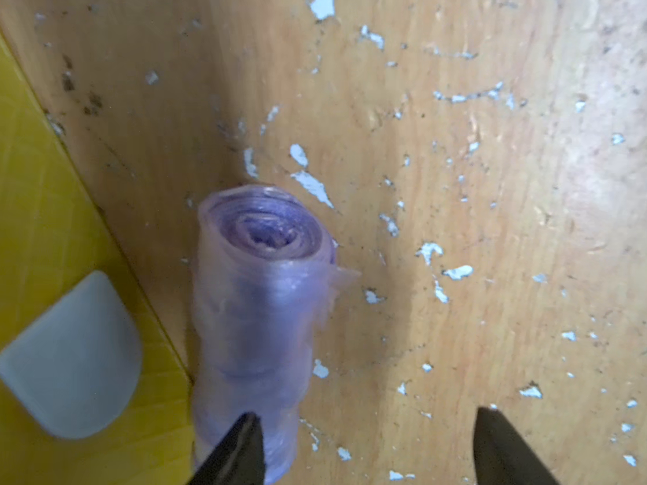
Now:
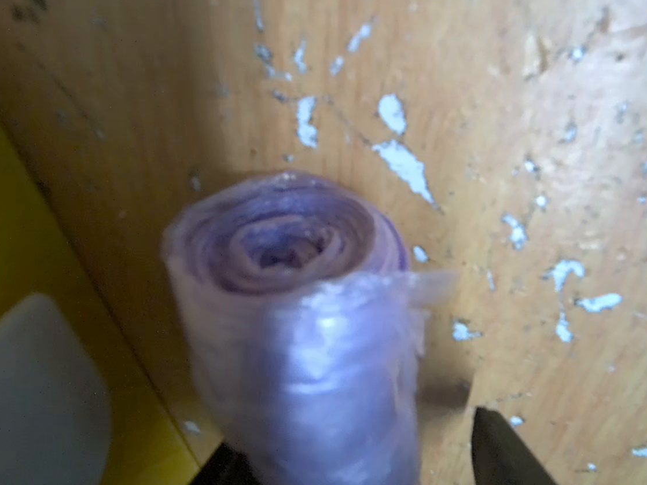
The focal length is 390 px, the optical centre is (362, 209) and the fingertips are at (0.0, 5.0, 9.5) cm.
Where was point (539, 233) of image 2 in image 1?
[405, 225]
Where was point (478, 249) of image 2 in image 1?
[369, 238]
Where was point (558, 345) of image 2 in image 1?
[440, 305]
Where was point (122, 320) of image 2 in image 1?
[149, 295]
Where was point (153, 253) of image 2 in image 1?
[167, 246]
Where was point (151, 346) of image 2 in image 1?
[169, 314]
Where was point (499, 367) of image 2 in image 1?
[404, 324]
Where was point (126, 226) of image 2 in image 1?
[149, 231]
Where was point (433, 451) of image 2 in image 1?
[373, 394]
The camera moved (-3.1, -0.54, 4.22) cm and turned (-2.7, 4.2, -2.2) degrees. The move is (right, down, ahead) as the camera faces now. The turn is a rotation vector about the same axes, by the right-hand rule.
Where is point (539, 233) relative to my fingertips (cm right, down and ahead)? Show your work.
Same point in image 1: (405, 225)
Lens distortion: small
Corrected for the turn = (405, 225) rotated by (2.7, -4.2, 2.2) degrees = (376, 208)
Shift in x = 376 - 539 = -163 px
Pixels from centre = 376 - 362 = 14 px
Depth = (focal length · move right - pixels from centre · move ahead) / shift = (390 · (-3.1) - 14 · 4.22) / (-163) = (-1209 - 59.08) / (-163) = -1268.08 / (-163) = 7.8 cm
Right of the camera = (x - centre x) · depth / focal length = (539 - 362) · 7.8 / 390 = 3.5 cm
Down from the camera = (y - centre y) · depth / focal length = (233 - 209) · 7.8 / 390 = 0.5 cm
From the fingertips = (right, down, depth) - fingertips = (3.5, 0.5, 7.8) - (0.0, 5.0, 9.5) = (3.5, -4.5, -1.7) cm
Between the fingers? no
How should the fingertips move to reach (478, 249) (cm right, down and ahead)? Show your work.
Same point in image 1: (369, 238)
Lens distortion: small
Corrected for the turn = (369, 238) rotated by (2.7, -4.2, 2.2) degrees = (340, 219)
Shift in x = 340 - 478 = -138 px
Pixels from centre = 340 - 362 = -22 px
Depth = (focal length · move right - pixels from centre · move ahead) / shift = (390 · (-3.1) - (-22) · 4.22) / (-138) = (-1209 - (-92.84)) / (-138) = -1116.16 / (-138) = 8.1 cm
Right of the camera = (x - centre x) · depth / focal length = (478 - 362) · 8.1 / 390 = 2.4 cm
Down from the camera = (y - centre y) · depth / focal length = (249 - 209) · 8.1 / 390 = 0.8 cm
From the fingertips = (right, down, depth) - fingertips = (2.4, 0.8, 8.1) - (0.0, 5.0, 9.5) = (2.4, -4.2, -1.4) cm
Between the fingers? no
